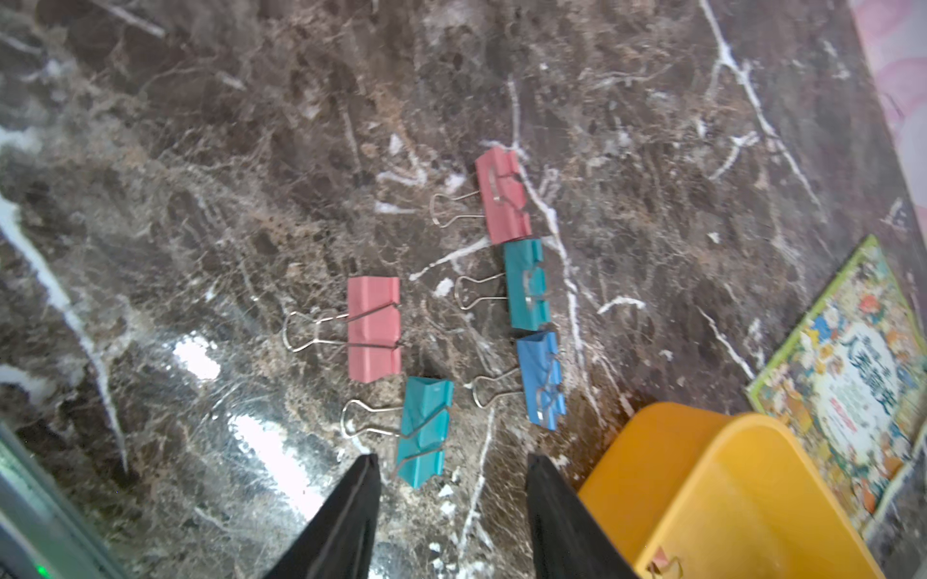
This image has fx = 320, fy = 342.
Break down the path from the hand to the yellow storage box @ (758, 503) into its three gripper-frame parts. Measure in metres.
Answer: right 0.239, down 0.166 and forward 0.092
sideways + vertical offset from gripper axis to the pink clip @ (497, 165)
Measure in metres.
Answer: right 0.026 and up 0.063
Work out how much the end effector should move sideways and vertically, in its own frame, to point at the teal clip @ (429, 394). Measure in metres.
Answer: left 0.012 and down 0.038
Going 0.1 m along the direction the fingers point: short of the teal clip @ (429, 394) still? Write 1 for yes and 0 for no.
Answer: 0
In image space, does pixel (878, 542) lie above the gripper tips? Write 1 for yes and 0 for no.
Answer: 0
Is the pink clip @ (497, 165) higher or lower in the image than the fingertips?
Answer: higher
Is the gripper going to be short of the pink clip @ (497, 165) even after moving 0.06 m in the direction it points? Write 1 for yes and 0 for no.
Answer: 1
